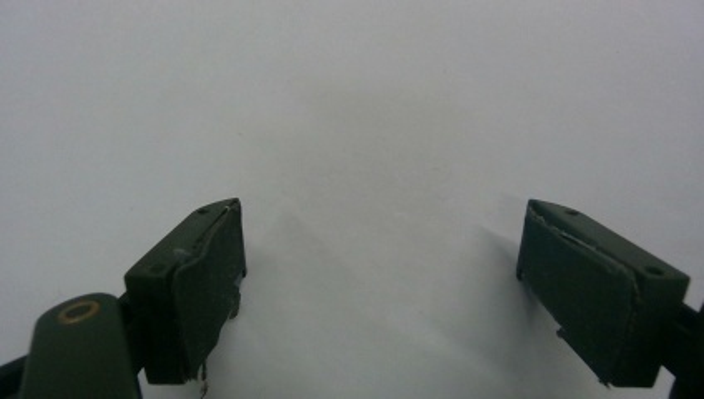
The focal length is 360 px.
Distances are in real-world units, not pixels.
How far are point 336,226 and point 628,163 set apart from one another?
0.109 m

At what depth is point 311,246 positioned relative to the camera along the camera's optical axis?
11.4 centimetres

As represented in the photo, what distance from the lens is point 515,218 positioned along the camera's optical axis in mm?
120

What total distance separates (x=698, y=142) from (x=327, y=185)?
140mm

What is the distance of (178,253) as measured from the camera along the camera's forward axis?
0.217ft

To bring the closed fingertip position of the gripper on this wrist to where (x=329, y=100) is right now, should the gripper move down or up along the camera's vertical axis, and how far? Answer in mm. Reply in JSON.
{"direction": "up", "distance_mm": 46}

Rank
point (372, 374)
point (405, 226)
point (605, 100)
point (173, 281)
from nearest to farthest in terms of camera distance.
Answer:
point (173, 281)
point (372, 374)
point (405, 226)
point (605, 100)

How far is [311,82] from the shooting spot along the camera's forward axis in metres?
0.148

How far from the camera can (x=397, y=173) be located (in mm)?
128

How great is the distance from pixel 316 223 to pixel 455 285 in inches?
1.88

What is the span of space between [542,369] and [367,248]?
0.059 meters

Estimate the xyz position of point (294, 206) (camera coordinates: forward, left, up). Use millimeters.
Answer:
(121, 19, -3)

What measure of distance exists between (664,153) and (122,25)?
229 millimetres

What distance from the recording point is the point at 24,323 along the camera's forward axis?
0.098 meters

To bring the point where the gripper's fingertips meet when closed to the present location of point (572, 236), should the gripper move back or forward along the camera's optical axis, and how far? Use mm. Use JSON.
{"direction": "back", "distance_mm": 39}

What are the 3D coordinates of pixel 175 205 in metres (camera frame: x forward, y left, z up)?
(0.120, 0.059, -0.002)

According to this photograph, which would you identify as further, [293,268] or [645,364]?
[293,268]

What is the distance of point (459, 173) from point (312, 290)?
2.55 inches

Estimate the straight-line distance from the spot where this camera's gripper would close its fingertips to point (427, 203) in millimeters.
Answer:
21

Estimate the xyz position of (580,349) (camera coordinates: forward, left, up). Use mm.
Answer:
(72, -46, -30)

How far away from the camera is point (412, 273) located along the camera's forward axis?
11.1cm

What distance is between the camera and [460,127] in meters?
0.138

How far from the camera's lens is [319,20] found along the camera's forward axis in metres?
0.166

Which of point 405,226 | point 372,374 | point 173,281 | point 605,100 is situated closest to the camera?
point 173,281

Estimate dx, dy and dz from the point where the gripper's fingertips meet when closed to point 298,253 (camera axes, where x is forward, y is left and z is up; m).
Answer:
(0.001, 0.026, -0.010)

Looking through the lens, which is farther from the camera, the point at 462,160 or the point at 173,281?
the point at 462,160

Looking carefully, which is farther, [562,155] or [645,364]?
[562,155]
